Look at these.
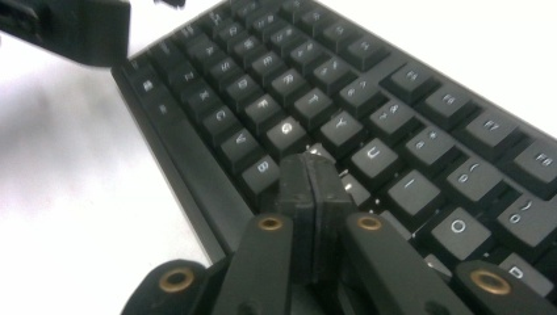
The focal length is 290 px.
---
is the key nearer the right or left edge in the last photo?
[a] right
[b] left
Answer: [a]
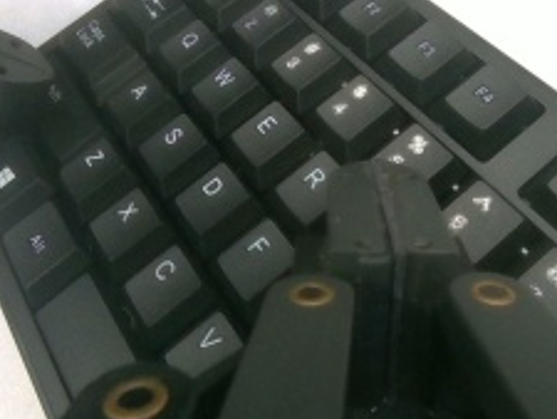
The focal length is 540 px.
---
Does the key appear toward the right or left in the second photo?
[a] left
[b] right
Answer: [a]
